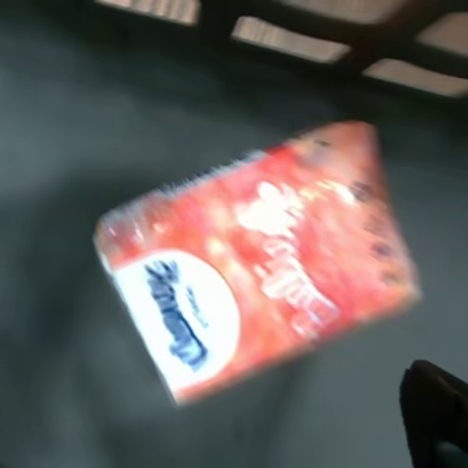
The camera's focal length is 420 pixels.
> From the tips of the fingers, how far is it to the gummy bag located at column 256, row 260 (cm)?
3cm
